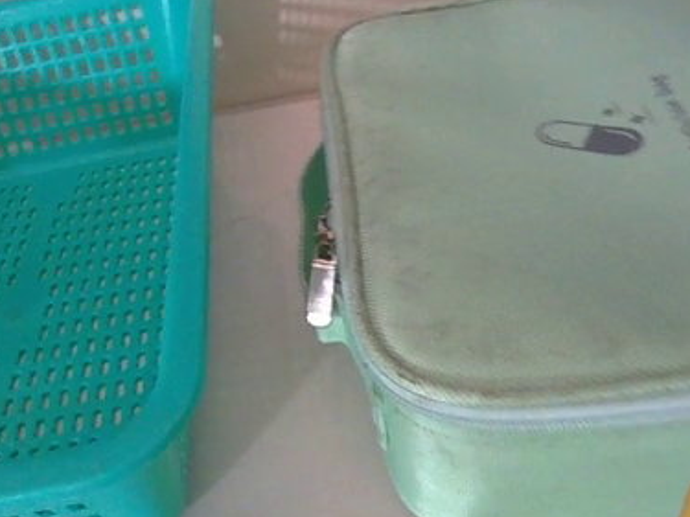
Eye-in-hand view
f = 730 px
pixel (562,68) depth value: 32.0 cm
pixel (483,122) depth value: 30.2 cm
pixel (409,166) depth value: 28.5 cm
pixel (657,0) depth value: 34.6 cm
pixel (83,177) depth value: 46.1 cm
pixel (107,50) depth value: 44.5 cm
